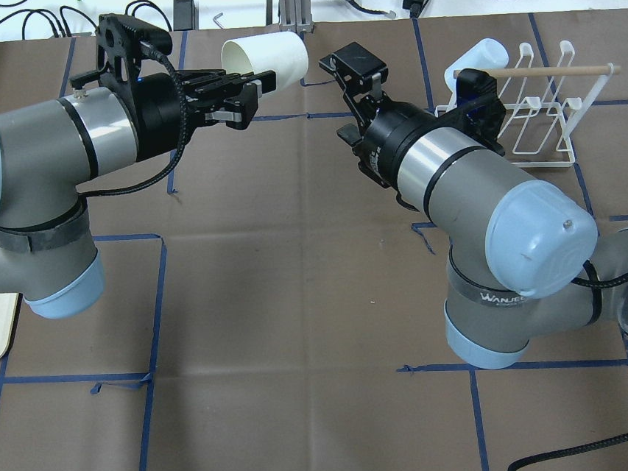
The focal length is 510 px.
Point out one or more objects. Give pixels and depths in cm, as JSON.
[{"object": "black power adapter", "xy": [185, 9], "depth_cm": 121.6}]
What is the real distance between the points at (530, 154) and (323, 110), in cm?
38.3
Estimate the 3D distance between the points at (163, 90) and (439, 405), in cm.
58.0
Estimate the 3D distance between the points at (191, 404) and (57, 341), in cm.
24.7
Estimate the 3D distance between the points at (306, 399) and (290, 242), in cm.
25.9
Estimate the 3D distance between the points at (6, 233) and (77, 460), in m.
0.46
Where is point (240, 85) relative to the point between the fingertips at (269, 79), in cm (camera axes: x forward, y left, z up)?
-4.4, 2.9, -2.0
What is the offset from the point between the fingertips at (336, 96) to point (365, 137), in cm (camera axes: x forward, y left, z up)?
-10.4, -1.9, -6.8
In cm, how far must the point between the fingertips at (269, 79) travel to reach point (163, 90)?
15.1
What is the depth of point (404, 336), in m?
0.80
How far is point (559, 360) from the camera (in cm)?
77.4
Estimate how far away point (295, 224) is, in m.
0.89
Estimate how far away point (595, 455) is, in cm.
71.8
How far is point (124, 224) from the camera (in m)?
0.91
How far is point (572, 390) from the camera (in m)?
0.76
